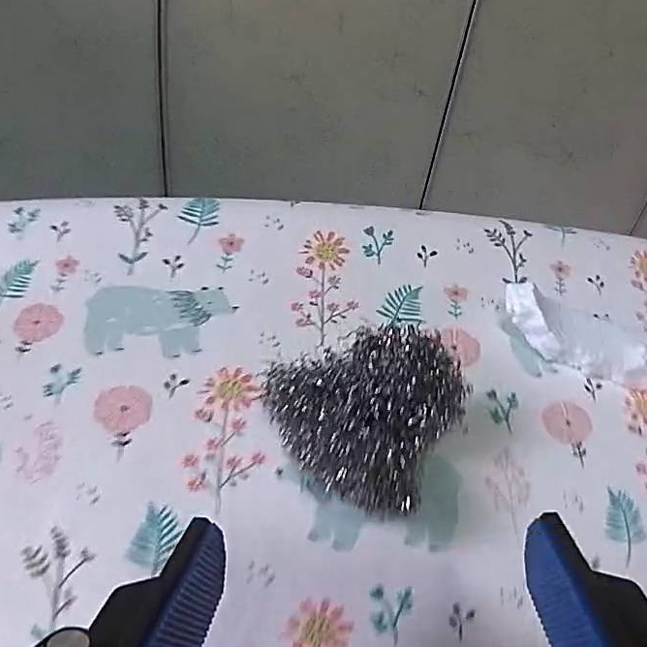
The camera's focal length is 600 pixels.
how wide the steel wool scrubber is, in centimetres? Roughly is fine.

6

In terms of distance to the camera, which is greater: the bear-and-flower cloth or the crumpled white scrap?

crumpled white scrap

